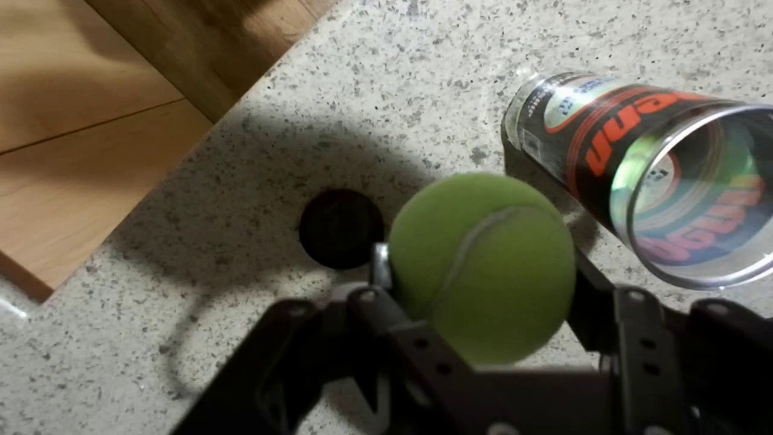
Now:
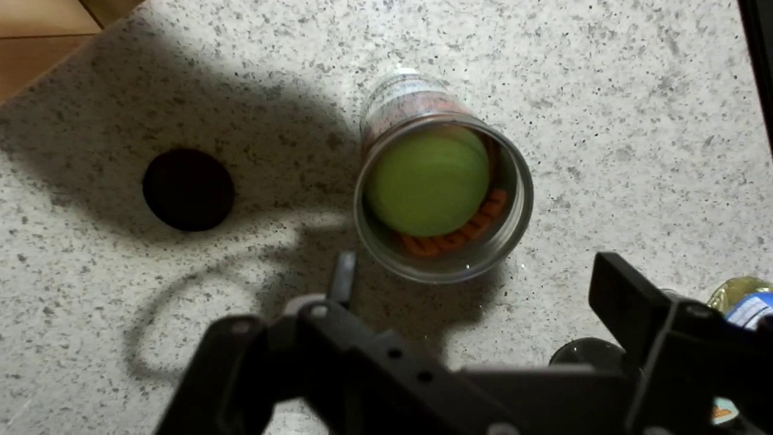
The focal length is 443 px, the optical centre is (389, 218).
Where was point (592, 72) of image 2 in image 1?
[753, 28]
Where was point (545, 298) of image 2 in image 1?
hidden
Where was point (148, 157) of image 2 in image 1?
[300, 204]
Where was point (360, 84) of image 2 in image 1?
[500, 93]
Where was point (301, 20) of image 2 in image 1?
[435, 42]
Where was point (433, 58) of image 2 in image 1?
[574, 50]
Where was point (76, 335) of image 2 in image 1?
hidden
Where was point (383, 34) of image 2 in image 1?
[520, 37]
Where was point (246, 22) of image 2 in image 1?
[381, 55]
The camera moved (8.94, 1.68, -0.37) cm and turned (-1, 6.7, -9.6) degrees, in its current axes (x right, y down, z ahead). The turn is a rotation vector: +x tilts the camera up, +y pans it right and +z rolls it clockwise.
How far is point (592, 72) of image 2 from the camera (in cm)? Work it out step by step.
In image 1: (753, 28)
Lens distortion: small
Without the rotation = (753, 28) rotated by (1, -6.7, 9.6) degrees = (700, 90)
Shift in x = 700 - 592 = 108 px
Pixels from centre = 700 - 389 = 311 px
Depth = (focal length * move right - pixels from centre * move ahead) / shift = (443 * 8.94 - 311 * (-0.37)) / 108 = (3960.42 - (-115.07)) / 108 = 4075.49 / 108 = 37.7 cm
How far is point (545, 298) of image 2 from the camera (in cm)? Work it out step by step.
In image 1: hidden, so can't triangulate
Estimated depth ~ 47.9 cm
